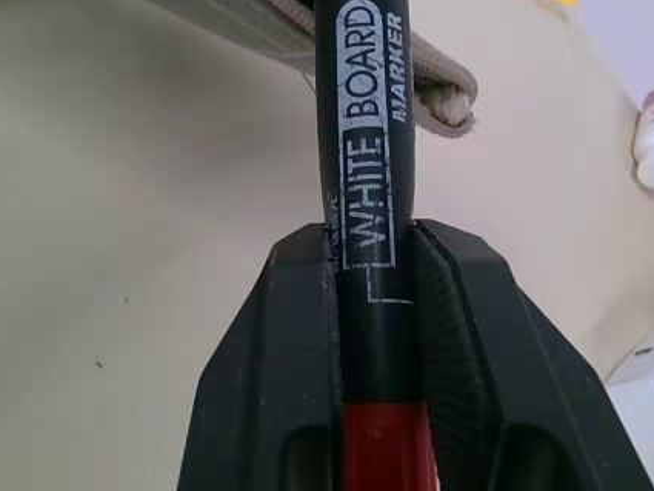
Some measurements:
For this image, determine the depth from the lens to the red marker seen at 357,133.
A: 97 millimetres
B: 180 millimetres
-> A
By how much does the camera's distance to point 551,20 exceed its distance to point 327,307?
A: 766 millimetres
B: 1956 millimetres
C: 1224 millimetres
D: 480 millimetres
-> D
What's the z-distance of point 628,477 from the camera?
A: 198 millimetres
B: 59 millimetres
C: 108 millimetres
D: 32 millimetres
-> B
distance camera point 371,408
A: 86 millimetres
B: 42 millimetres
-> A
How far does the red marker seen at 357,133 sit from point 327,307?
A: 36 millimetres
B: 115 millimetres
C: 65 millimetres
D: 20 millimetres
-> A
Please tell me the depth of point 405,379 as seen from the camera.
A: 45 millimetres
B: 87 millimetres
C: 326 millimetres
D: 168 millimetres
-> B
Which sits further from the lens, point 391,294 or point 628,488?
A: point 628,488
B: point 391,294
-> B
